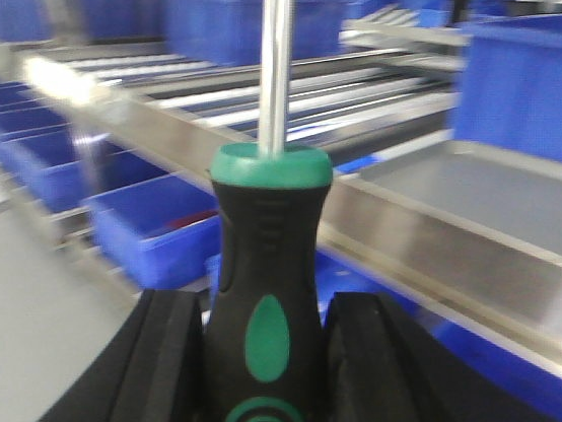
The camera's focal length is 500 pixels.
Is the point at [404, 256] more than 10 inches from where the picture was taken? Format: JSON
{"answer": true}

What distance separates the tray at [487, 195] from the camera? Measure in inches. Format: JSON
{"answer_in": 22.7}

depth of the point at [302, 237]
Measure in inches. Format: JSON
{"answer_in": 4.1}

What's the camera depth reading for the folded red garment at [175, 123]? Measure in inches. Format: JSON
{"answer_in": null}

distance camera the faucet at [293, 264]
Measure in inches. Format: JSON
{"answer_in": null}

